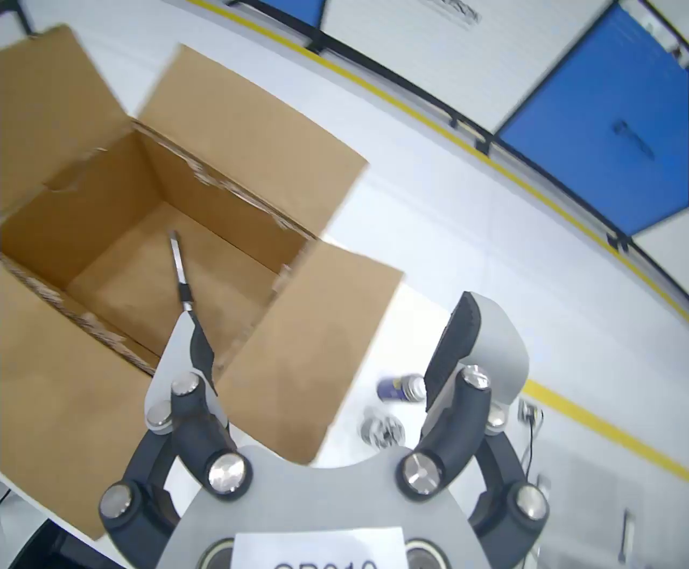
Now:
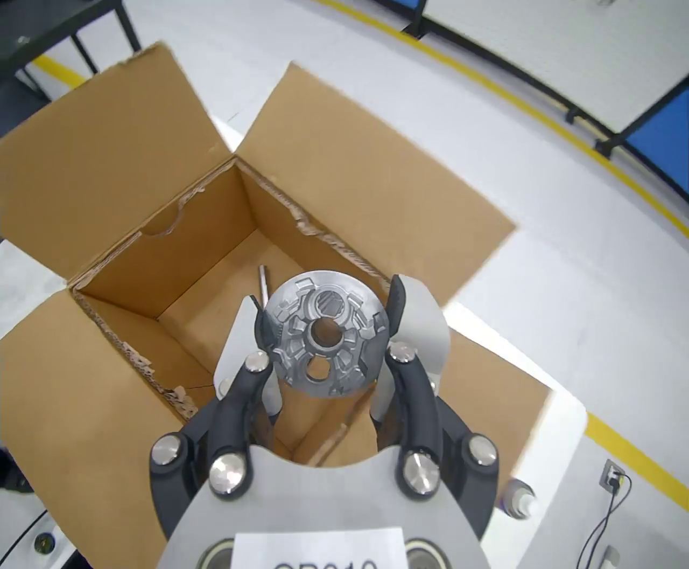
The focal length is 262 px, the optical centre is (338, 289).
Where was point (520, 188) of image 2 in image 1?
[418, 181]
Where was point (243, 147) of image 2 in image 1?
[140, 112]
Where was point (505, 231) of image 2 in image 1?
[360, 165]
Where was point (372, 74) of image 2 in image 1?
[280, 84]
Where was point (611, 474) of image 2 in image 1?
[526, 410]
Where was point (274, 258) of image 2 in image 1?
[184, 225]
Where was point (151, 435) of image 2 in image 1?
[62, 344]
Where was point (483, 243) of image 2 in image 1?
[347, 175]
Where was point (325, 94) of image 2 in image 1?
[212, 68]
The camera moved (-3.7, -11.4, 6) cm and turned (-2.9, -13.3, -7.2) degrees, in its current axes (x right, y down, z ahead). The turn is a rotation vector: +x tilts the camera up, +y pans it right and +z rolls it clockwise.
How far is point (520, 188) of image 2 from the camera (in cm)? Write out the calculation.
Same point in image 1: (418, 181)
Lens distortion: too large to triangulate
Depth: about 134.4 cm
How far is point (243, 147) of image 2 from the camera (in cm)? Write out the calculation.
Same point in image 1: (140, 112)
Lens distortion: too large to triangulate
Depth: about 30.5 cm
